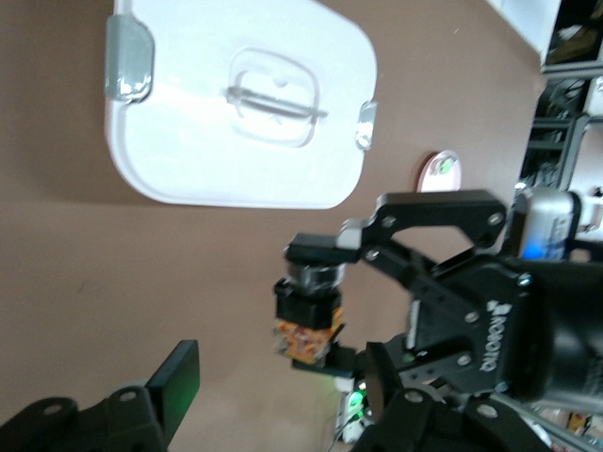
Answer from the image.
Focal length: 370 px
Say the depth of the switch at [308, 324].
about 20.4cm

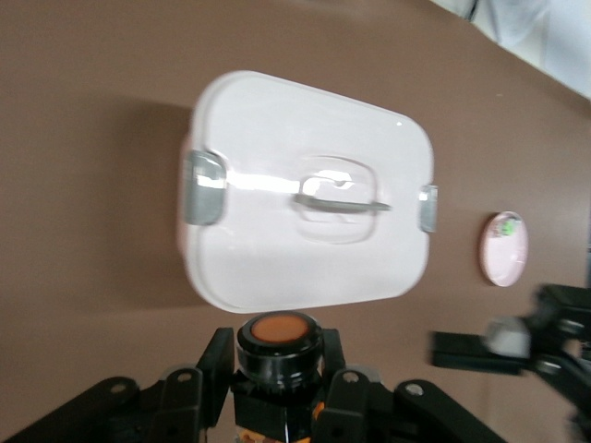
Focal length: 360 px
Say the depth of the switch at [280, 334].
about 13.7cm

